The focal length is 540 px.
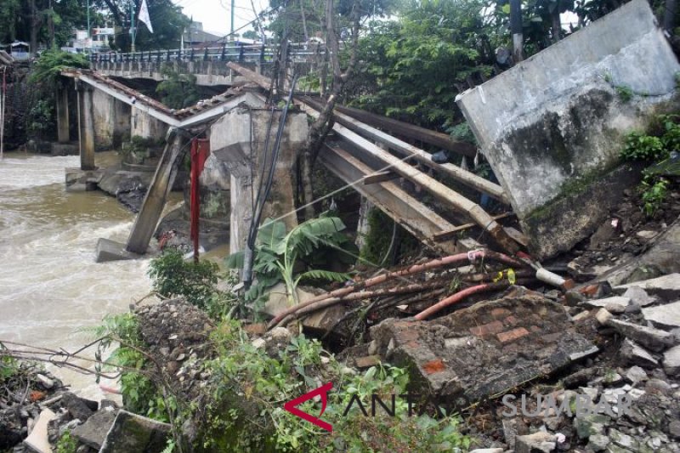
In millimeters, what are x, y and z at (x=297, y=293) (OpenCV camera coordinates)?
(-473, 740, 6000)

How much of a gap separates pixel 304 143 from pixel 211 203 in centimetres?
667

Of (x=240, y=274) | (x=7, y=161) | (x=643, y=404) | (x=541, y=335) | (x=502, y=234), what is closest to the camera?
(x=643, y=404)

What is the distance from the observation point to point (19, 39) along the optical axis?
36.2 m

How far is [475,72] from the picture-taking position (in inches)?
296

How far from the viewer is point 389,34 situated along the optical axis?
895 cm

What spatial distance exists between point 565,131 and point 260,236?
3693 mm

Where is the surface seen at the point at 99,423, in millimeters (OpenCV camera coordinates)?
(-1572, 1286, 3549)

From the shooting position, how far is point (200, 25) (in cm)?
4488

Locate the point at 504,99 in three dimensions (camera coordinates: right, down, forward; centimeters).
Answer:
(166, -129, 550)

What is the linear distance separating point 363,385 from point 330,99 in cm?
598

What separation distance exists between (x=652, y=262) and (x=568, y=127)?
1739 millimetres

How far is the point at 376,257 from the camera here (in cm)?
750

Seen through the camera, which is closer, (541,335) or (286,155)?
(541,335)

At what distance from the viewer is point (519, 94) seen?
5551mm

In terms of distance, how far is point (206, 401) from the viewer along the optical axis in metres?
2.96

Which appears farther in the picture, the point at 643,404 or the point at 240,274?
the point at 240,274

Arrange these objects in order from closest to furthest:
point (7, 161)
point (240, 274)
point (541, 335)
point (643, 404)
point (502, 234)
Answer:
point (643, 404), point (541, 335), point (502, 234), point (240, 274), point (7, 161)

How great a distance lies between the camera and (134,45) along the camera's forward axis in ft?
110

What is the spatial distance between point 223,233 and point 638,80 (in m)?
9.58

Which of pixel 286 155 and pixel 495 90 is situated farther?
pixel 286 155

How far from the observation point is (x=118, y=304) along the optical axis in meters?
9.70

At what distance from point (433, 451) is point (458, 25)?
683cm
